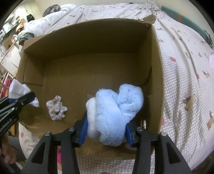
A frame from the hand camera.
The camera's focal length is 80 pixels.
**Question:** What depth would a depth sensor at the camera report for the small white scrunchie at (x=57, y=107)?
**Answer:** approx. 0.161 m

**Question:** Please report the distance between the lens and point (x=51, y=81).
**Answer:** approx. 0.197 m

**Question:** Less than 0.1 m between the lens and point (x=46, y=71)?
**Answer:** nope

**Question:** Tell which is farther away: point (x=76, y=127) or point (x=47, y=40).
**Answer:** point (x=47, y=40)

**Question:** For the log: distance between the small white scrunchie at (x=57, y=107) and point (x=47, y=40)?
**Answer:** approx. 0.147 m

**Question:** Depth estimate for point (x=151, y=81), please.
**Answer:** approx. 0.097 m

